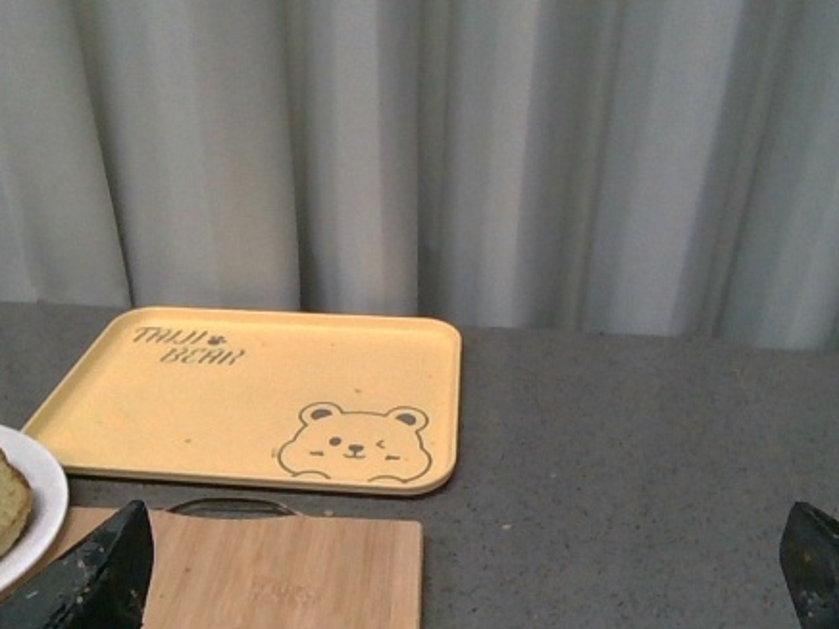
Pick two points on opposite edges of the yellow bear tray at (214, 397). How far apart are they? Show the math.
True span ≈ 31.5 cm
Opposite edges: (54, 390), (456, 409)
Apparent span = √((456 - 54)² + (409 - 390)²) = 402 px
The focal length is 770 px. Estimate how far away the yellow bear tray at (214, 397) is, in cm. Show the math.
Distance from the camera = focal length × true span / apparent span = 770 × 31.5 / 402 = 60.3 cm
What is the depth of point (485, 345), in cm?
68.7
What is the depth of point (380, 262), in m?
0.68
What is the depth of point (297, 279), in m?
0.72
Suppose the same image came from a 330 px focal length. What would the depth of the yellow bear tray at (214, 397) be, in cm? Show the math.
Distance from the camera = focal length × true span / apparent span = 330 × 31.5 / 402 = 25.9 cm
